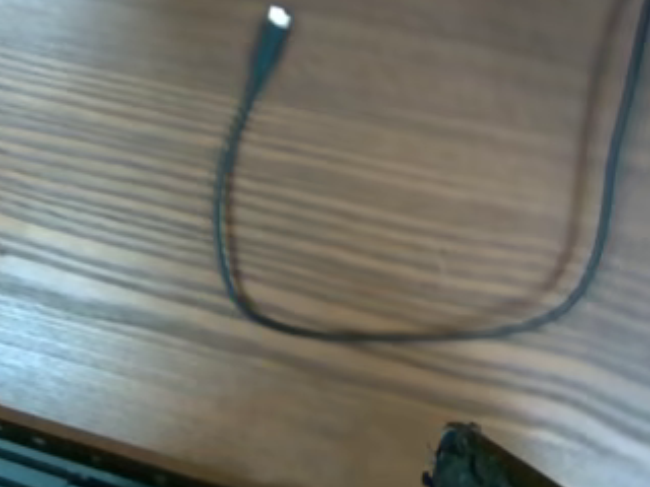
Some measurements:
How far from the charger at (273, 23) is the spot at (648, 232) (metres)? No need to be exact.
About 0.20 meters, straight-line.
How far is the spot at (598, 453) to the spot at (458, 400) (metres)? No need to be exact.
About 0.07 meters apart.
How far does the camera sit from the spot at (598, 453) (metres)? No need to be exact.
The camera is 0.37 meters from the spot at (598, 453).
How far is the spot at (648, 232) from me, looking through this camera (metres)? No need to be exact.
The camera is 0.34 meters from the spot at (648, 232).
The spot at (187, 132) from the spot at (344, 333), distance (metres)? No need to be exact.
My estimate is 0.14 meters.
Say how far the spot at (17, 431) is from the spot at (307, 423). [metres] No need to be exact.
That's roughly 0.18 meters.
